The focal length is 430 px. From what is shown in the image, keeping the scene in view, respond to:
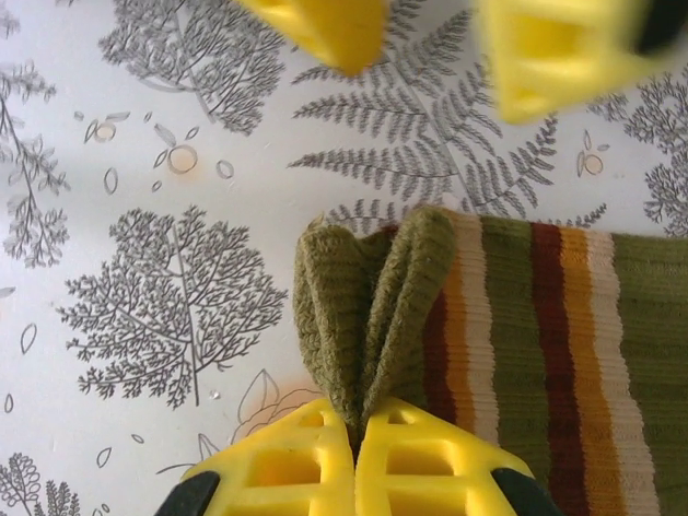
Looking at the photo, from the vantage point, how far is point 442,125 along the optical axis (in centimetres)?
15.1

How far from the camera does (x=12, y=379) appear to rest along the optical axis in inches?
4.71

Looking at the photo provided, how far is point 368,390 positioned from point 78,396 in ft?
0.281

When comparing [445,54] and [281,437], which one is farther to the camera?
[445,54]

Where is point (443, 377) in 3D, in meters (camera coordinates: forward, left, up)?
(0.124, -0.029, -0.035)

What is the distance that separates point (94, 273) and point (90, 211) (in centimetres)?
2.0

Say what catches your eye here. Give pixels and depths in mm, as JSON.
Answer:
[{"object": "olive sock", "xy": [564, 348], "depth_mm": 133}]

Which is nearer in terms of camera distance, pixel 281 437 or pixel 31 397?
pixel 281 437

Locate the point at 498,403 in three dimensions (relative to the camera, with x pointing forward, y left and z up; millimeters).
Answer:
(125, -45, -43)

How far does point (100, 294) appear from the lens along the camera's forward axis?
0.416 feet

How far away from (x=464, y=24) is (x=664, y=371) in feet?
0.461

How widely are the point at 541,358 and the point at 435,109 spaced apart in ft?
0.298

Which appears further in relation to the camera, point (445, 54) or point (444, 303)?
point (445, 54)

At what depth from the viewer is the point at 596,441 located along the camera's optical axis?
0.127 metres

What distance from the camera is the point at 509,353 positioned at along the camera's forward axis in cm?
12.9

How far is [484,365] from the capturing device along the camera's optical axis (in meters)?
0.127

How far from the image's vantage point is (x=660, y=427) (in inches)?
5.17

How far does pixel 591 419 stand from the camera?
0.422 ft
